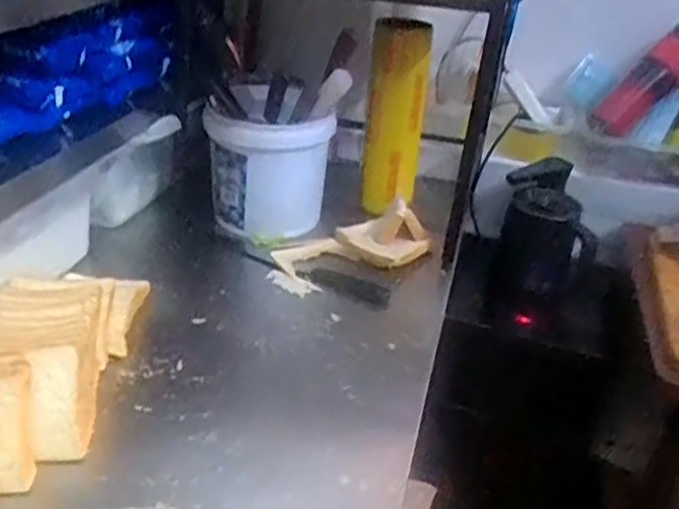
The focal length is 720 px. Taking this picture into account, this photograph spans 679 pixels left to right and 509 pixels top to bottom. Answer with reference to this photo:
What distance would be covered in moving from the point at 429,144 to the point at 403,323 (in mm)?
419

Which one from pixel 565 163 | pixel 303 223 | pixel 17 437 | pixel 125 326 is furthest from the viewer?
pixel 565 163

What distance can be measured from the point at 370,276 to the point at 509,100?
0.494m

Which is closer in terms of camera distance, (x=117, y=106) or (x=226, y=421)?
(x=226, y=421)

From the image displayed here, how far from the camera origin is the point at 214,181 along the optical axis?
1.097 meters

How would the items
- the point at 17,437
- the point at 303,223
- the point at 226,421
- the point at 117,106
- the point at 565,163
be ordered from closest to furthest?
the point at 17,437
the point at 226,421
the point at 117,106
the point at 303,223
the point at 565,163

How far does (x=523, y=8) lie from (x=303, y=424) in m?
0.918

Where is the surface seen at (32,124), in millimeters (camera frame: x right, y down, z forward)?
(-382, -162, 892)

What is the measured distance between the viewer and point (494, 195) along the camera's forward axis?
3.912ft

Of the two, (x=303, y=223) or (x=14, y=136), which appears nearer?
(x=14, y=136)

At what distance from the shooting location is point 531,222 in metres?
1.204

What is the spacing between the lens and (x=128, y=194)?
1.101 metres

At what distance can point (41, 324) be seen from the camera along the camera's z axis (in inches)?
28.13

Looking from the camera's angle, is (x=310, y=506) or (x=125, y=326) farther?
(x=125, y=326)

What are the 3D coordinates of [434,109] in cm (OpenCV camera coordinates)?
(17.3, -26.3, 130.0)

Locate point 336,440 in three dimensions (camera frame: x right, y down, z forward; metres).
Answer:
(-0.003, 0.192, 0.738)

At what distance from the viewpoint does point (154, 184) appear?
3.732 ft

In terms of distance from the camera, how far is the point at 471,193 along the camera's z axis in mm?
1228

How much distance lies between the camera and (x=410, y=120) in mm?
1094

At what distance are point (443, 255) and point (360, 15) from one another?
383 mm

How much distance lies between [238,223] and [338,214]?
355mm

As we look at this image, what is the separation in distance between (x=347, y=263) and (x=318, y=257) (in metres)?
0.044

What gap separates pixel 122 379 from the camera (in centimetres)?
80.8
